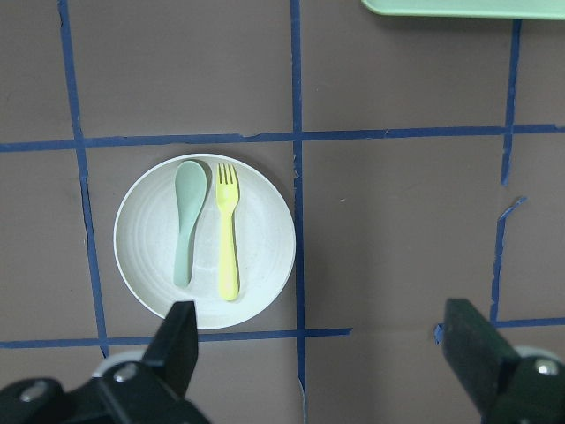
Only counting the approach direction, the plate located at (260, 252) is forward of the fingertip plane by 31 cm.
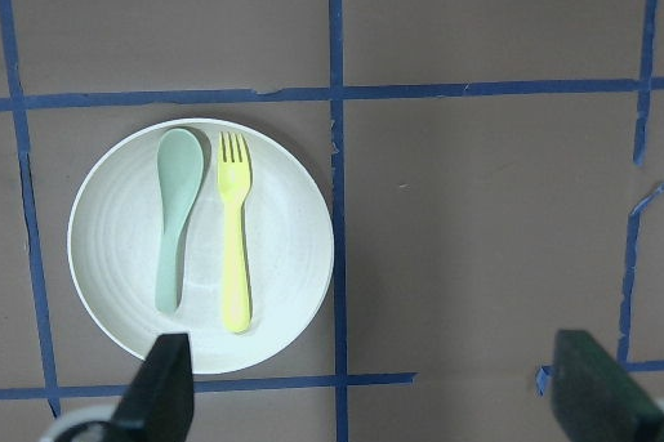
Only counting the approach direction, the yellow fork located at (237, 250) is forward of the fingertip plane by 30 cm.
